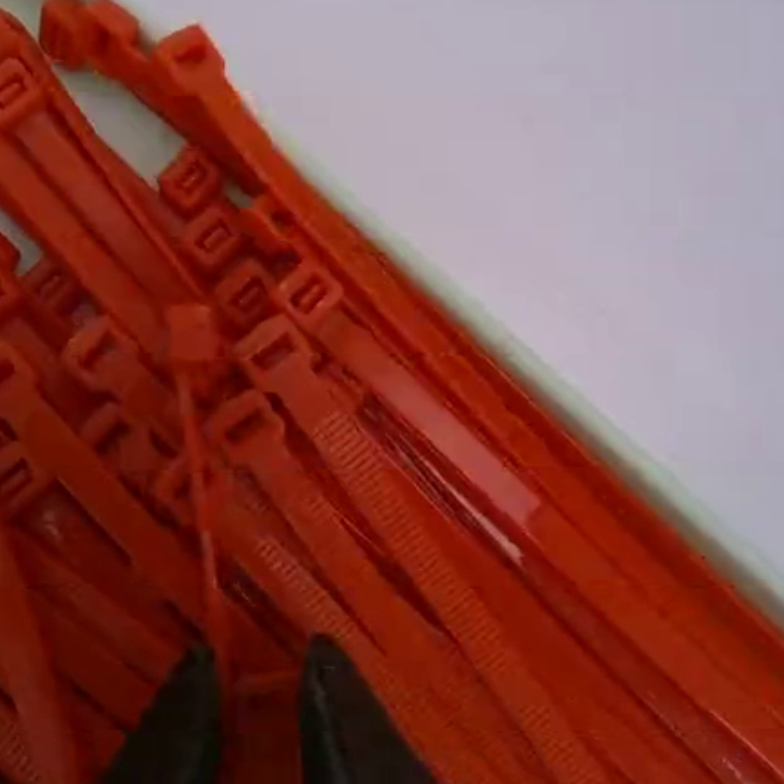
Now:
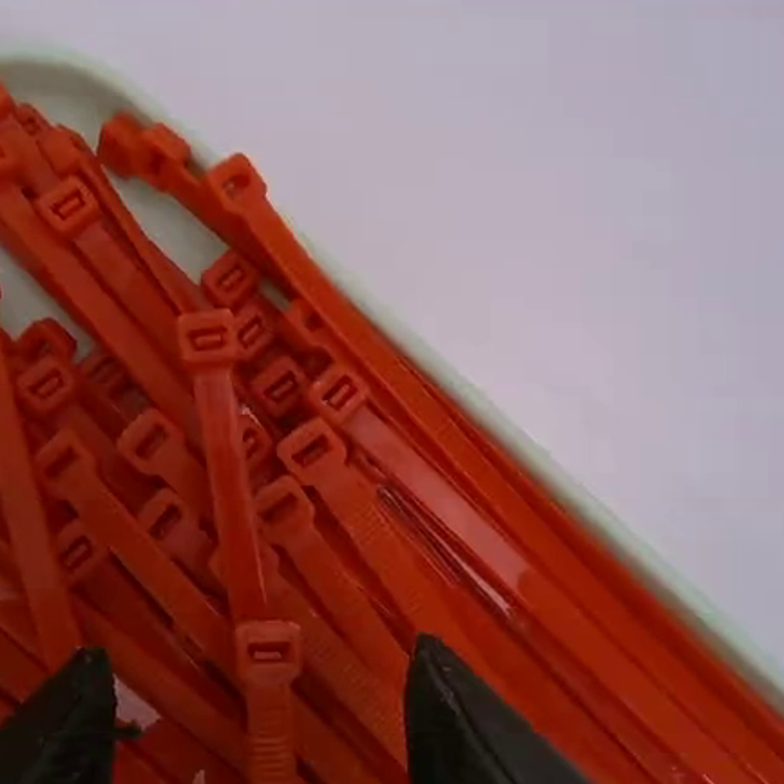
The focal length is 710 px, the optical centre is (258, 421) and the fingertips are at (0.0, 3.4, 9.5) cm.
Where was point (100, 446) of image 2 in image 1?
[43, 360]
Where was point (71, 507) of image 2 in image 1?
[8, 428]
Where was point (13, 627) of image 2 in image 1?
out of view
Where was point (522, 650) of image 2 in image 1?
[521, 588]
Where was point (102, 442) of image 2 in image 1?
[45, 356]
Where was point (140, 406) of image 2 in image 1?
[89, 317]
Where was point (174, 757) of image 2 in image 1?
[119, 696]
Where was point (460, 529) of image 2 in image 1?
[450, 450]
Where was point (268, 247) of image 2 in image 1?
[227, 132]
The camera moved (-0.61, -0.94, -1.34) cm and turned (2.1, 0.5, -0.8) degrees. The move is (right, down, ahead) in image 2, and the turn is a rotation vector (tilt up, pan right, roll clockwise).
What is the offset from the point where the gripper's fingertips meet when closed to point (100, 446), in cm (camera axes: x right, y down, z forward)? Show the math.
Match in image 1: (43, 360)
Lens distortion: small
Without the rotation = (43, 360) rotated by (-2.1, -0.5, 0.8) degrees = (37, 383)
Shift in x = 37 − 100 = -63 px
Pixels from centre = 37 − 258 = -221 px
Depth = (focal length × move right − pixels from centre × move ahead) ÷ shift = (710 × (-0.61) − (-221) × (-1.34)) ÷ (-63) = (-433.1 − 296.14) ÷ (-63) = -729.24 ÷ (-63) = 11.6 cm
Right of the camera = (x − centre x) × depth ÷ focal length = (100 − 258) × 11.6 ÷ 710 = -2.6 cm
Down from the camera = (y − centre y) × depth ÷ focal length = (446 − 421) × 11.6 ÷ 710 = 0.4 cm
Offset = (right, down, depth) − fingertips = (-2.6, 0.4, 11.6) − (0.0, 3.4, 9.5) = (-2.6, -3.0, 2.1) cm
Between the fingers? no
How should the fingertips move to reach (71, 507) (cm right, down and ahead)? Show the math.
Match in image 1: (8, 428)
Lens distortion: small
Without the rotation = (8, 428) rotated by (-2.1, -0.5, 0.8) degrees = (1, 451)
Shift in x = 1 − 71 = -70 px
Pixels from centre = 1 − 258 = -257 px
Depth = (focal length × move right − pixels from centre × move ahead) ÷ shift = (710 × (-0.61) − (-257) × (-1.34)) ÷ (-70) = (-433.1 − 344.38) ÷ (-70) = -777.48 ÷ (-70) = 11.1 cm
Right of the camera = (x − centre x) × depth ÷ focal length = (71 − 258) × 11.1 ÷ 710 = -2.9 cm
Down from the camera = (y − centre y) × depth ÷ focal length = (507 − 421) × 11.1 ÷ 710 = 1.3 cm
Offset = (right, down, depth) − fingertips = (-2.9, 1.3, 11.1) − (0.0, 3.4, 9.5) = (-2.9, -2.1, 1.6) cm
Between the fingers? no
